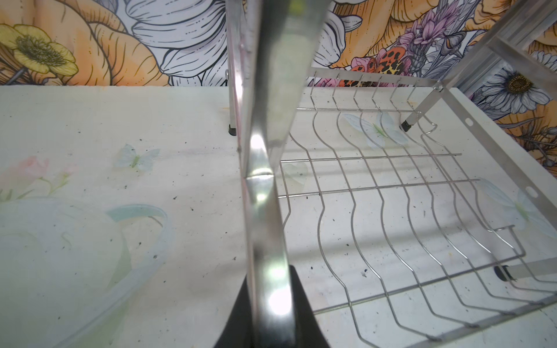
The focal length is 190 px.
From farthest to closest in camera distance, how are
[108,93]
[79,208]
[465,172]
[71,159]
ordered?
[465,172] > [108,93] > [71,159] > [79,208]

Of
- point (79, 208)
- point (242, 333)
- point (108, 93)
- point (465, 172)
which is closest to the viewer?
point (242, 333)

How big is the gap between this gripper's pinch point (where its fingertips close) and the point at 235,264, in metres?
0.11

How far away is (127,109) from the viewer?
0.26 metres

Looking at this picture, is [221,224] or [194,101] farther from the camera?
[194,101]

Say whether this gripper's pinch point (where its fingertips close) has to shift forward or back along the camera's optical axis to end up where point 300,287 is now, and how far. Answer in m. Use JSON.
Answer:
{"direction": "back", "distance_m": 0.029}

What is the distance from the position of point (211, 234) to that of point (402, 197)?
254 mm

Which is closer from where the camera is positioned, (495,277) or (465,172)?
(495,277)

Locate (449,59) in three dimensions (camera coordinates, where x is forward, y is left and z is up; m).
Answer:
(0.453, -0.413, 0.235)

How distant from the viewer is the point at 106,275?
16.7 centimetres

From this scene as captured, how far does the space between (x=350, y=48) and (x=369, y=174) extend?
0.726ft

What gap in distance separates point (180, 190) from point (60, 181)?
0.381ft

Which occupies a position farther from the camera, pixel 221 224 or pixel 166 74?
pixel 166 74

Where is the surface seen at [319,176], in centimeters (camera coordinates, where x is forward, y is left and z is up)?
(26.0, -6.4, -1.0)

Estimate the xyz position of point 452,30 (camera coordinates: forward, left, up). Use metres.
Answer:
(0.388, -0.360, 0.255)

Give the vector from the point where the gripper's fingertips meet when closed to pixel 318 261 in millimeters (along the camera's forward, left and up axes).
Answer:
(111, -49, -41)

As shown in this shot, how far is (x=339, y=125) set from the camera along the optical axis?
12.99 inches

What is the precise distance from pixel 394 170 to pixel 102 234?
0.36 meters

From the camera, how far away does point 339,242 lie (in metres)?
0.22

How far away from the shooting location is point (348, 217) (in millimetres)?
237

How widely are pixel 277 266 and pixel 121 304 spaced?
0.574 feet

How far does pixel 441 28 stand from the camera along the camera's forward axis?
0.38 meters

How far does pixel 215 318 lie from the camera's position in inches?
6.51

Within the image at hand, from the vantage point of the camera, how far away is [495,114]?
0.49 m

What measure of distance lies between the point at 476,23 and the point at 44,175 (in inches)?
28.69

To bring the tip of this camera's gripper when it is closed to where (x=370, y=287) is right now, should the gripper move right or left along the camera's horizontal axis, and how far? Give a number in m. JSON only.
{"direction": "right", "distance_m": 0.103}

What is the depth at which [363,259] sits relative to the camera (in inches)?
8.42
